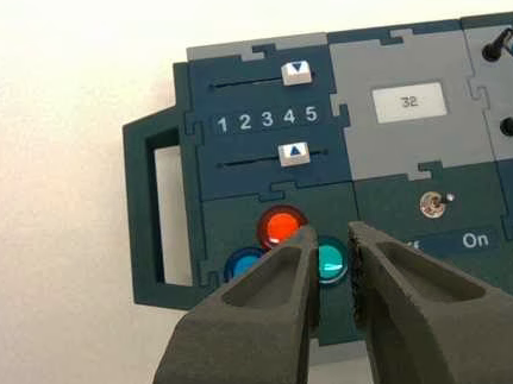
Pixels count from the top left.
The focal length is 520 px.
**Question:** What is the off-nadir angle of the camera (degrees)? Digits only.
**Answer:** 10

